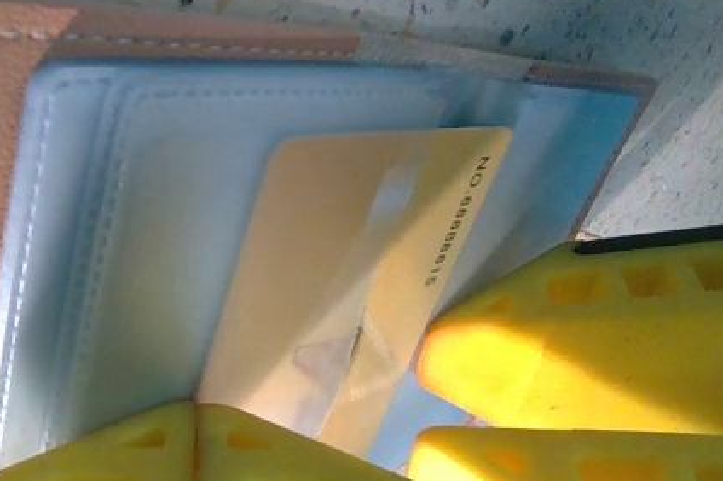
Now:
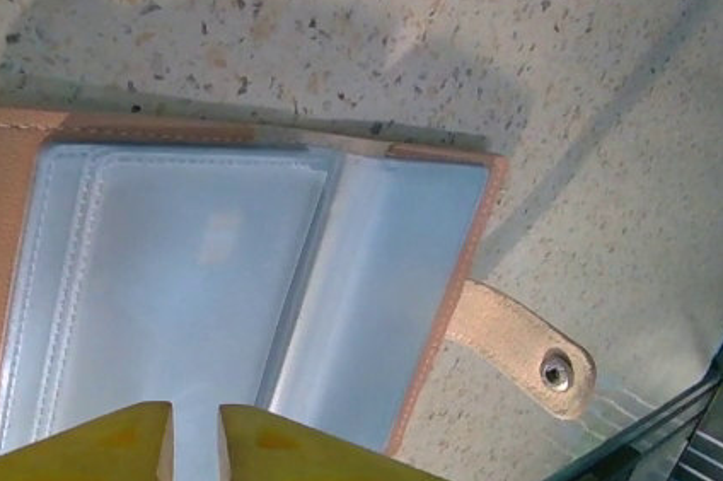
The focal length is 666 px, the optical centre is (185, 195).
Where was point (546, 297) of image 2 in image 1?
hidden
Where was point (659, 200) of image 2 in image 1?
out of view
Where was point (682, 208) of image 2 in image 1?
out of view
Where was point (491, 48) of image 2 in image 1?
out of view
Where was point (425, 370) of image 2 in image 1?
hidden
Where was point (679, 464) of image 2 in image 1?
hidden
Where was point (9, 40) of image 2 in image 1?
out of view
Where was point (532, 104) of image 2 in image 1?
[686, 8]
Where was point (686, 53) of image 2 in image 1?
out of view
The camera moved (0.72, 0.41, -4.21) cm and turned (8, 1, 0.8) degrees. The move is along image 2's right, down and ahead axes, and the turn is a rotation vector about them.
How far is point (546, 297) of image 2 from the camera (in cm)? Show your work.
Match in image 1: hidden, so can't triangulate
Depth ~ 26.7 cm
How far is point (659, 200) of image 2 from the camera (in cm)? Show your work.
Match in image 1: out of view, so can't triangulate
Depth ~ 30.9 cm
